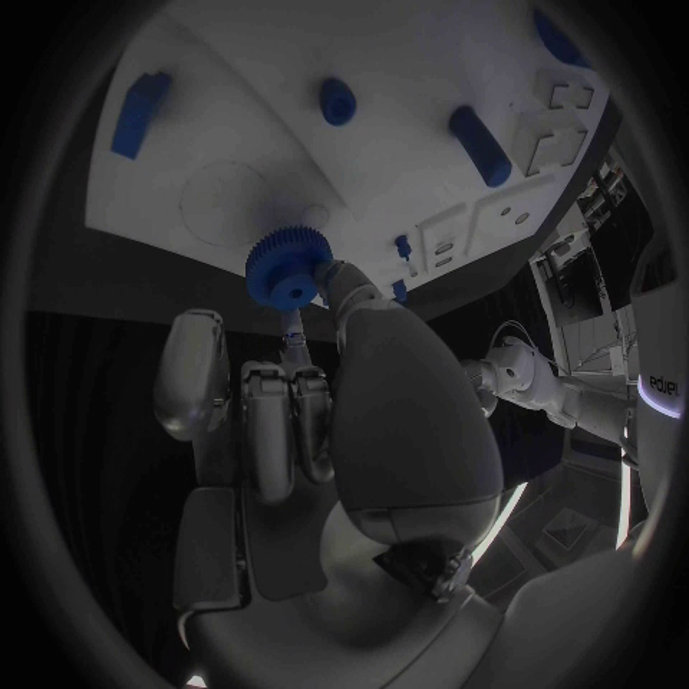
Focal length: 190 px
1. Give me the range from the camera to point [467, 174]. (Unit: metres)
0.115 m
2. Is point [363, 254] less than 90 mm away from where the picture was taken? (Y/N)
N
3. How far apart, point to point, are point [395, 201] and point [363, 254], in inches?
2.6 in
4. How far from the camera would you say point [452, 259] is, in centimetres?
23.8 cm
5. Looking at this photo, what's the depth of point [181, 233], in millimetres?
97 mm
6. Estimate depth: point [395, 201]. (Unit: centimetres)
13.7 cm
